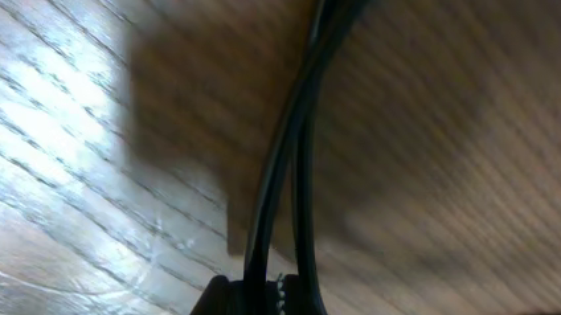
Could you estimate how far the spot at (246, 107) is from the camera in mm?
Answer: 91 millimeters.
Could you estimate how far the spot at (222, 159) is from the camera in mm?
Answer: 95 millimeters.
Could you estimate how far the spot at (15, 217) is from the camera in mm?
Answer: 93 millimeters.
